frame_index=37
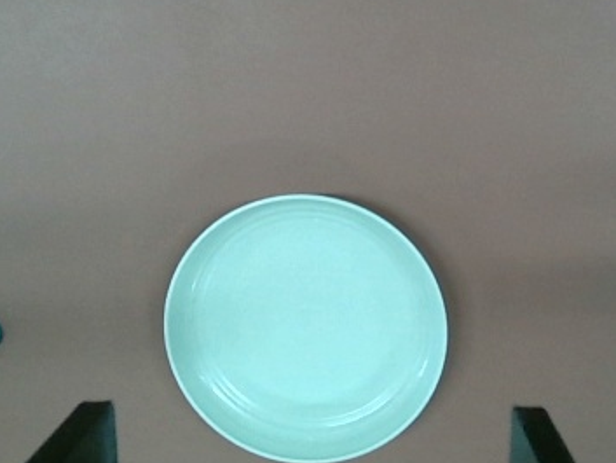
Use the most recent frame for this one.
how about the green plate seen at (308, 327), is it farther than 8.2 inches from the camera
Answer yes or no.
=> yes
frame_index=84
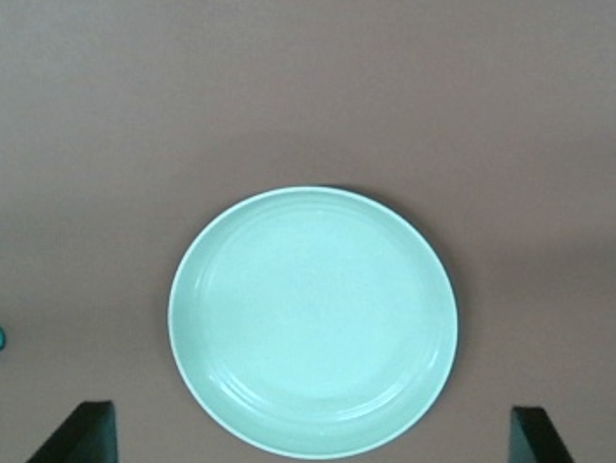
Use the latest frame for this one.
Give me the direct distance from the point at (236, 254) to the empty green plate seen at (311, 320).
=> Around 2.8 inches, point to point.
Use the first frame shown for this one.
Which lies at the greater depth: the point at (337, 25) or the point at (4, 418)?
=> The point at (4, 418) sits farther back.
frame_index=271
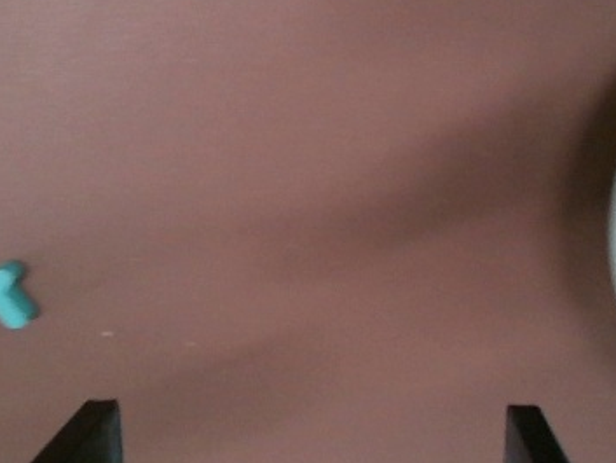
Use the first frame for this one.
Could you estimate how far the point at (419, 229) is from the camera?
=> 18.6 inches.
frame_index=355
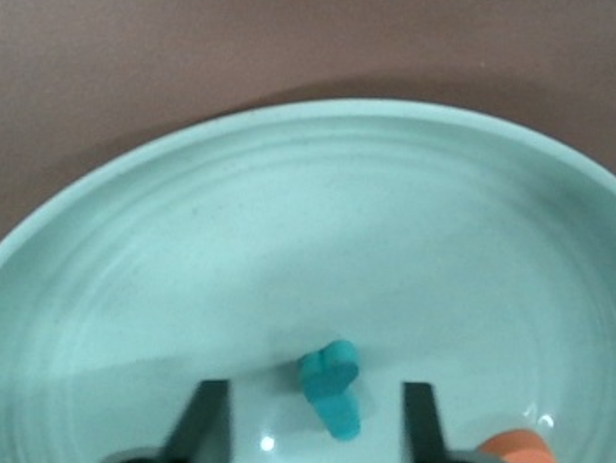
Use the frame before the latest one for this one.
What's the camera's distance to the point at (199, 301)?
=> About 11.4 inches from the camera.
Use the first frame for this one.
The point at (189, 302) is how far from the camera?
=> The depth is 19.6 inches.
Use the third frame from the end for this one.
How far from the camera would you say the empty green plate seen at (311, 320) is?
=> I'd say 19.3 inches.
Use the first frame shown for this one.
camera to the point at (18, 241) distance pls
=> About 20.4 inches.
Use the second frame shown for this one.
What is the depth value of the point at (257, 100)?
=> That's 17.9 inches.
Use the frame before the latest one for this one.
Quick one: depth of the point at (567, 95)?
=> I'd estimate 9.6 inches.
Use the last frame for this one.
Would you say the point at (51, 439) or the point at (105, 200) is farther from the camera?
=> I'd go with the point at (51, 439).
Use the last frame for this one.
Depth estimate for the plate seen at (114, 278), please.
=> It's about 6.6 inches away.
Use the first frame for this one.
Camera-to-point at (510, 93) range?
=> The depth is 17.3 inches.
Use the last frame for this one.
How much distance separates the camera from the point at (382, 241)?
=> About 6.6 inches from the camera.
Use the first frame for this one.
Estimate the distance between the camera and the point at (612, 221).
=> The depth is 17.7 inches.
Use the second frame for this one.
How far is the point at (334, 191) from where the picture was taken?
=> Estimated at 17.4 inches.
